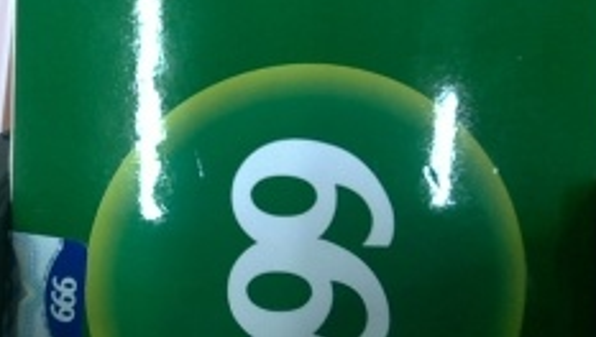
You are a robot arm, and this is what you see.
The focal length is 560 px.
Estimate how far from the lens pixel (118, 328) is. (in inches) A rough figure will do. 3 in
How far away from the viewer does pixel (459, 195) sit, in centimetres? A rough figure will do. 8 cm
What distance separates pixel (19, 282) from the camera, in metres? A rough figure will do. 0.07 m
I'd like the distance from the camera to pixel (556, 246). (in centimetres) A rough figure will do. 8 cm
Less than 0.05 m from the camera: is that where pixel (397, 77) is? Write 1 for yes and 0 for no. 0
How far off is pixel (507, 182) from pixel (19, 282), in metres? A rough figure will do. 0.07 m
